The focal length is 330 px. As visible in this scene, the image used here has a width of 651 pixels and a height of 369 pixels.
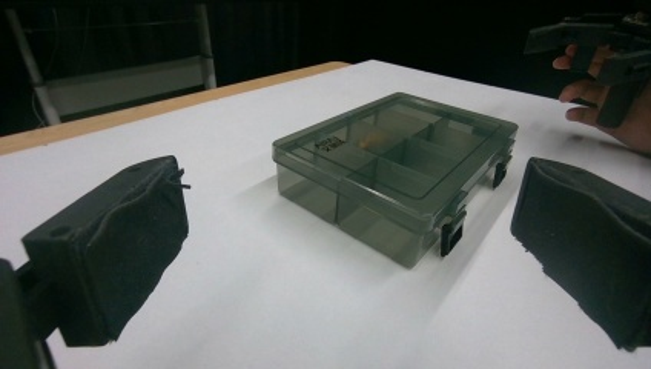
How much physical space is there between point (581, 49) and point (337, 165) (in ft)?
1.084

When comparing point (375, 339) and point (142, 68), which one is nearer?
point (375, 339)

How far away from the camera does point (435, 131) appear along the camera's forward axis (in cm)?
32.2

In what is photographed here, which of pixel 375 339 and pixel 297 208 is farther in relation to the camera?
pixel 297 208

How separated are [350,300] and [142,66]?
1.998m

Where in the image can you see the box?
[398, 165]

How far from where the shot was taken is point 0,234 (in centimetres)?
22.3

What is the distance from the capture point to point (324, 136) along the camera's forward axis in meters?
0.288

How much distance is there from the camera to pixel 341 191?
225mm

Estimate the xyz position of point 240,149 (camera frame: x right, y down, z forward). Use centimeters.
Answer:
(-8.8, -3.6, 34.5)

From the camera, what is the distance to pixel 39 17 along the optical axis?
4.711 ft

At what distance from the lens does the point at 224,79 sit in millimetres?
2281

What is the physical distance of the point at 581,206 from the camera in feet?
0.224

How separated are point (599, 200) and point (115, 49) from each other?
2.092m

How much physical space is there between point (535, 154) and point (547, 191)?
1.187 ft

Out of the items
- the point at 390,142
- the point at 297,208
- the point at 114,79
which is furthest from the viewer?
the point at 114,79

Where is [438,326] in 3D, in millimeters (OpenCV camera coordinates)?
(62, 79, 184)

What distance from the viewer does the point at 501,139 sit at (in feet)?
0.956
